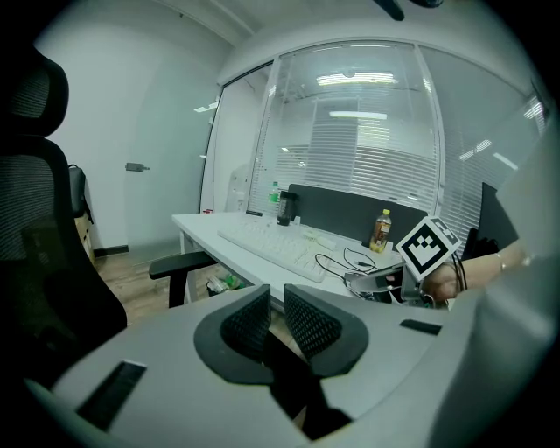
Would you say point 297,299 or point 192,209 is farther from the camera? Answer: Between point 297,299 and point 192,209, the greater distance from the camera belongs to point 192,209.
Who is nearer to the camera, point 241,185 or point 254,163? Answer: Comparing point 241,185 with point 254,163, the nearer to the camera is point 254,163.
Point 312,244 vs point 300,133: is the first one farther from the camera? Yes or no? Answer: No.
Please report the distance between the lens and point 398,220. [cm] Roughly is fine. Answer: In camera coordinates, point 398,220 has a depth of 53 cm.
